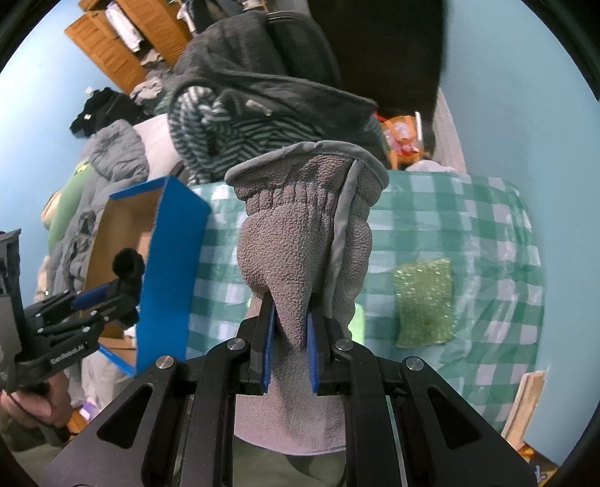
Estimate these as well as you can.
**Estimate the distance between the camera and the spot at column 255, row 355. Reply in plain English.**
The camera is 7.4 centimetres from the spot at column 255, row 355.

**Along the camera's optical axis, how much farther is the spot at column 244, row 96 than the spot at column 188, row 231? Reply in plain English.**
About 7.4 centimetres further away.

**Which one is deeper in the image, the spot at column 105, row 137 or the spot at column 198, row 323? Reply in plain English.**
The spot at column 105, row 137 sits farther back.

